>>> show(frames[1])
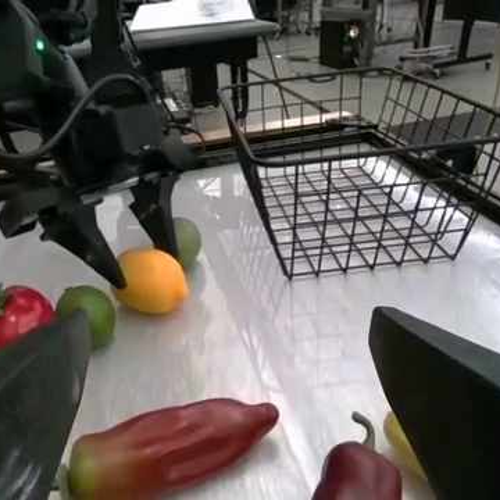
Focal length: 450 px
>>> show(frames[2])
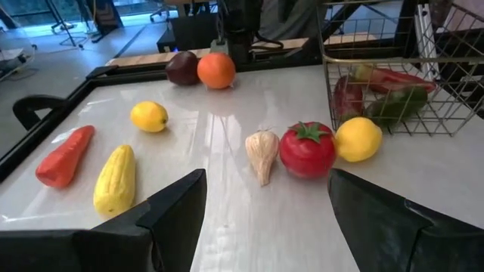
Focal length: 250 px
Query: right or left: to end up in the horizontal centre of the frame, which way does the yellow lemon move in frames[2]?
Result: left
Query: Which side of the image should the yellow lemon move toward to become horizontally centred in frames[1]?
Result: right
